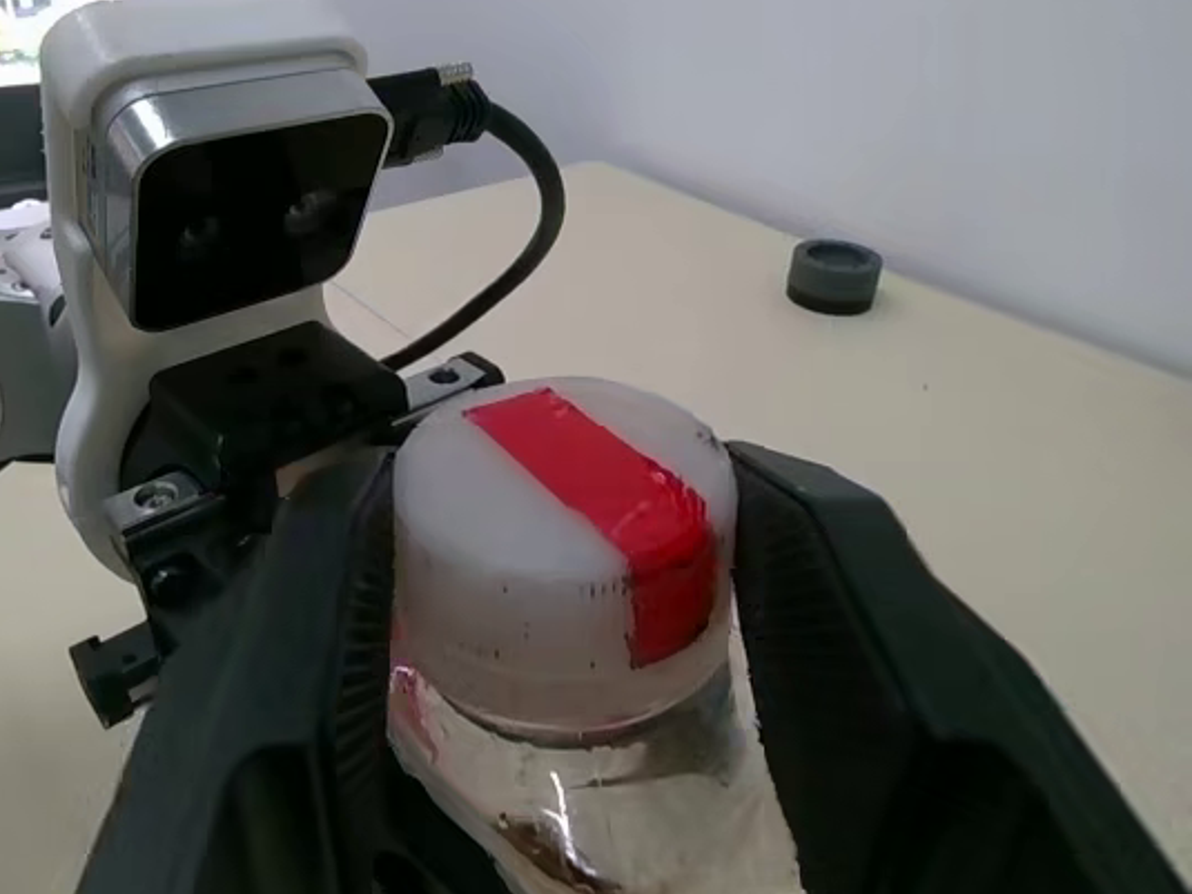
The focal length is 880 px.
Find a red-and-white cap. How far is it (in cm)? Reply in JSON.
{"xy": [564, 507], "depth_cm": 8.7}
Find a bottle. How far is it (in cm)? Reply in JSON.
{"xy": [571, 701], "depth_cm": 8.7}
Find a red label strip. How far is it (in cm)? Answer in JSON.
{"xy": [636, 500], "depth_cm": 8.7}
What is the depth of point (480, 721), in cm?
9.4
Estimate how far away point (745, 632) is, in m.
0.088
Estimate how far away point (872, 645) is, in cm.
6.4
